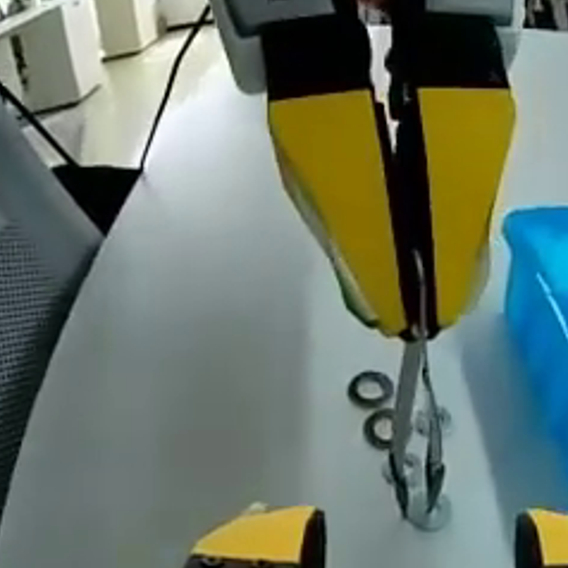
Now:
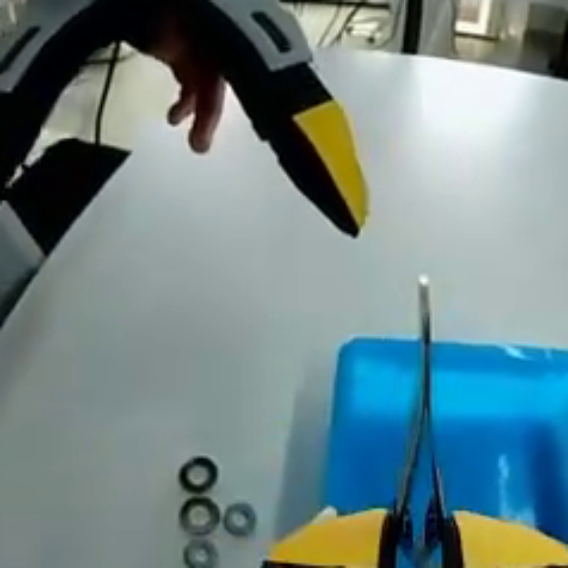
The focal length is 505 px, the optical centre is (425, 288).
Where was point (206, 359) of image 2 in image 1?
[328, 285]
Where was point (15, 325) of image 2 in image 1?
[87, 302]
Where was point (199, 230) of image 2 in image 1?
[269, 182]
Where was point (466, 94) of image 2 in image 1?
hidden
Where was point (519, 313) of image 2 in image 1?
out of view
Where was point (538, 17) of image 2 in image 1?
out of view
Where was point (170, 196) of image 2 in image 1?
[224, 161]
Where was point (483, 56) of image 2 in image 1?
hidden
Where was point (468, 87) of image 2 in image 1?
hidden
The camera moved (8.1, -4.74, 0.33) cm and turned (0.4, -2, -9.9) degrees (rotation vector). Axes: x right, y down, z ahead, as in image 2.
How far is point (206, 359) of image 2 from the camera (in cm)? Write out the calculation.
Same point in image 1: (328, 285)
Lens distortion: too large to triangulate
Depth ~ 26.1 cm
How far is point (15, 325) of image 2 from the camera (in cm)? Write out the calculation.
Same point in image 1: (87, 302)
Lens distortion: too large to triangulate
Depth ~ 24.7 cm
